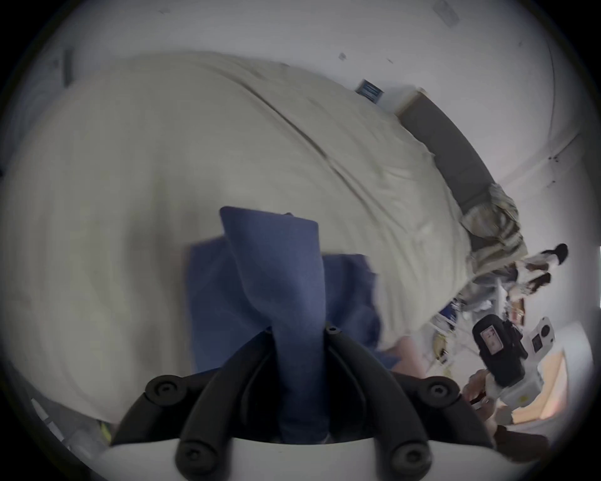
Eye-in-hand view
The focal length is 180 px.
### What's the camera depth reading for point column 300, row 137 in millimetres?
326 mm

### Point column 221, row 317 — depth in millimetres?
156 mm

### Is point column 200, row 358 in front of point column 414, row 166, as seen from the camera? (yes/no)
yes

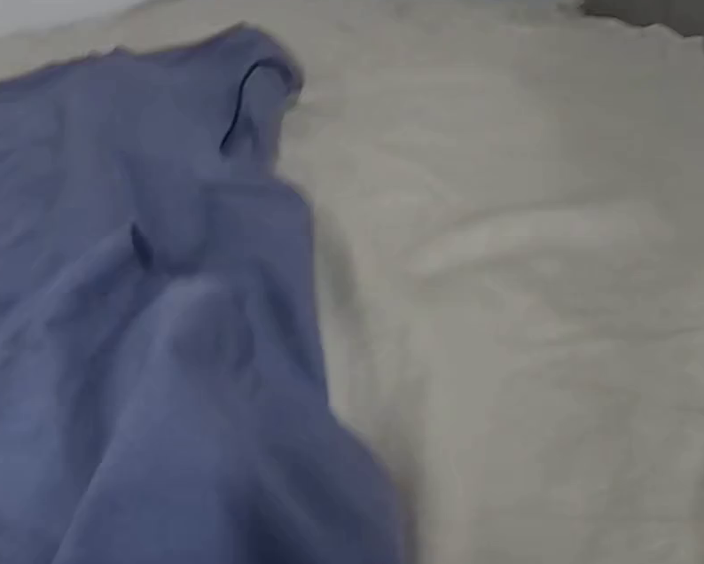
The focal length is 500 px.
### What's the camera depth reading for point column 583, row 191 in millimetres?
286 mm

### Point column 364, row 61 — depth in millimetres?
433 mm

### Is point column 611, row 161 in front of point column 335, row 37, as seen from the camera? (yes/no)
yes

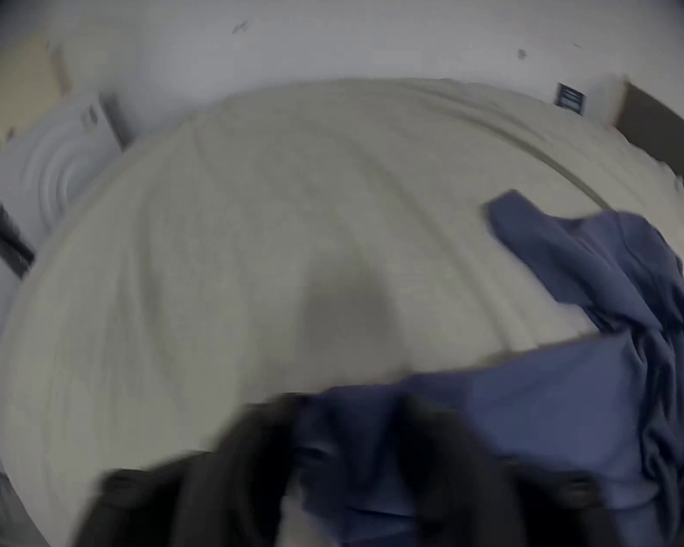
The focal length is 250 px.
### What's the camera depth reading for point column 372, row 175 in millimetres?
207 mm

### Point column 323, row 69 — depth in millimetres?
653 mm

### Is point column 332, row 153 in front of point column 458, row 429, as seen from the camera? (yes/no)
no

